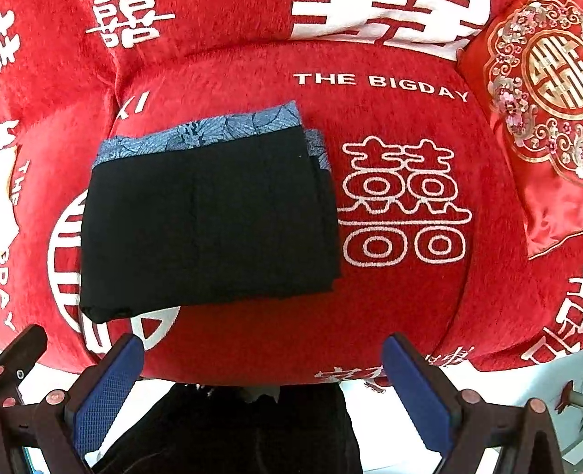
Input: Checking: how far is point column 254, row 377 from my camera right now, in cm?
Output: around 32.6 centimetres
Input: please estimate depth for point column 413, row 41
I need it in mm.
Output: around 395 millimetres
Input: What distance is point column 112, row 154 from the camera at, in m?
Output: around 0.263 metres
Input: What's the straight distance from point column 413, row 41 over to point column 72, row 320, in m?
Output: around 0.714 metres
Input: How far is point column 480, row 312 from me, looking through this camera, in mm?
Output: around 311 millimetres
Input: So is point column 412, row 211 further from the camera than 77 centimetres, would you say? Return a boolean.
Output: false
